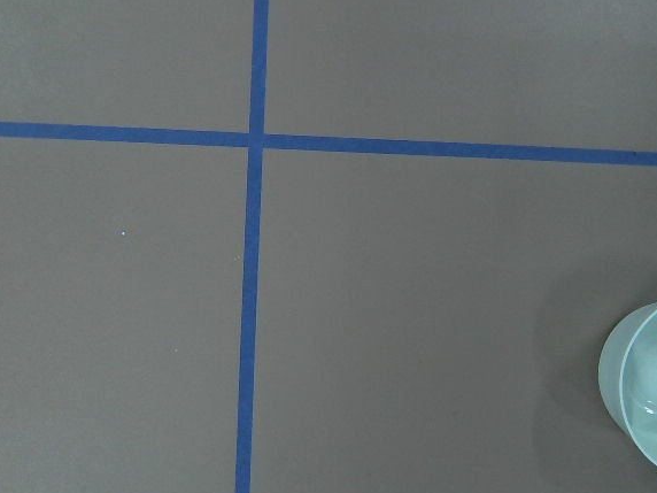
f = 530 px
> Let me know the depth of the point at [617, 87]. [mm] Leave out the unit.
381
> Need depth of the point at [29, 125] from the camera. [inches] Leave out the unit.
14.1
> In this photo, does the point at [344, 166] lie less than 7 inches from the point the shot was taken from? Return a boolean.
false
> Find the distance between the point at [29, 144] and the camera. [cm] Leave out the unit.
35.7
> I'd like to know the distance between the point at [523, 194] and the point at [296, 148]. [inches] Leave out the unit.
6.3
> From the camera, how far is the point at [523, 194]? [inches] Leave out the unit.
14.7
